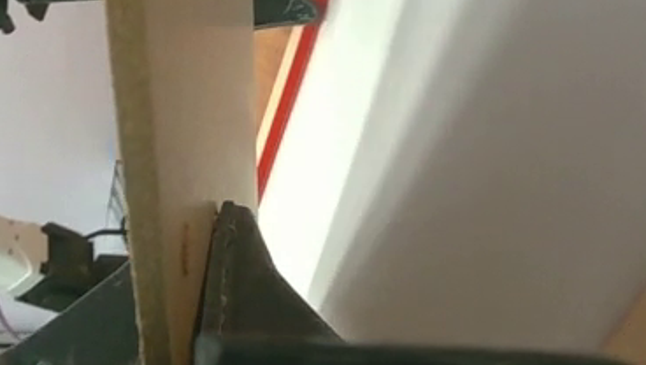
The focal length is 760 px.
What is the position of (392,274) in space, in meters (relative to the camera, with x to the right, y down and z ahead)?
(0.036, 0.049, 0.421)

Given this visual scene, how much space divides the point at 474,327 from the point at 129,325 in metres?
0.29

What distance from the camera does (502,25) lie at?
355 millimetres

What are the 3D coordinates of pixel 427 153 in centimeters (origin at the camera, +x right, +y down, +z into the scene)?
(5.2, -1.6, 39.9)

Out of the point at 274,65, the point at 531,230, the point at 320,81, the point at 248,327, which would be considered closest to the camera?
the point at 248,327

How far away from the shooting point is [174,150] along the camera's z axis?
0.09 m

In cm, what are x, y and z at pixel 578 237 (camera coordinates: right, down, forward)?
(9.7, 2.1, 30.8)

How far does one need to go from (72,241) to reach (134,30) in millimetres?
764

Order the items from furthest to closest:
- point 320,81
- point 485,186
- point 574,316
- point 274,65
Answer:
point 274,65, point 320,81, point 485,186, point 574,316

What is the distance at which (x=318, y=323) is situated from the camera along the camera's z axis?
0.09 meters

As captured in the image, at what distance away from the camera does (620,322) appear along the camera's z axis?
0.946 ft

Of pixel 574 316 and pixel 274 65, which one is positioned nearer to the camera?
pixel 574 316

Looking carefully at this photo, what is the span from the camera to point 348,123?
1.554 ft

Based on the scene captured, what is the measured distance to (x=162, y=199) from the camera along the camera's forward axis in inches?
3.18

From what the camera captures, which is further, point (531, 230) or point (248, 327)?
point (531, 230)

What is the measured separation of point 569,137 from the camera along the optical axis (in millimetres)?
316

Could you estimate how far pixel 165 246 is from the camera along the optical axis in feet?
0.27

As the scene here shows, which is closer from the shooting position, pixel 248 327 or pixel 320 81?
pixel 248 327

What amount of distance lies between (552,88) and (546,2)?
0.04m

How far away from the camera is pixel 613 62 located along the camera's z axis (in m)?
0.30

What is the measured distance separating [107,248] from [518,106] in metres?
0.66

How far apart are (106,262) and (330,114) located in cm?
41.5

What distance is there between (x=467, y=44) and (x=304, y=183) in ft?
0.59
